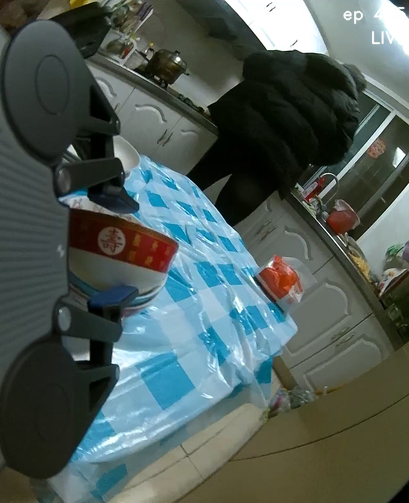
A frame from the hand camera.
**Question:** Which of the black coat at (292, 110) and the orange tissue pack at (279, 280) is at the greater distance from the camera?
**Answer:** The black coat is the more distant one.

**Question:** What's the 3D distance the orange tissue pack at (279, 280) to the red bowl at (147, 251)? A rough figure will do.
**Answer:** Around 16 inches, point to point.

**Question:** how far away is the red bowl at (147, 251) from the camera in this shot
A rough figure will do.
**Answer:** Looks like 5 inches.

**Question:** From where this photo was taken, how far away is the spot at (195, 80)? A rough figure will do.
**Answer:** Looks like 57 inches.

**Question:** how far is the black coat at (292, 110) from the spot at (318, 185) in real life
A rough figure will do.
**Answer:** My estimate is 39 inches.

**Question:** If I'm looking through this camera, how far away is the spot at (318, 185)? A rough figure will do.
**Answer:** About 59 inches.

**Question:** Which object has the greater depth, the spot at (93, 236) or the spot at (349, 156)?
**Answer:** The spot at (349, 156) is more distant.

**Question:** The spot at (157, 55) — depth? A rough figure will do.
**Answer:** I'd say 40 inches.

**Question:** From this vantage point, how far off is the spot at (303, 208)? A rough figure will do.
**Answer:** Roughly 44 inches from the viewpoint.

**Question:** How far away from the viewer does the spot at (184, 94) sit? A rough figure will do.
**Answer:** The depth is 59 inches.

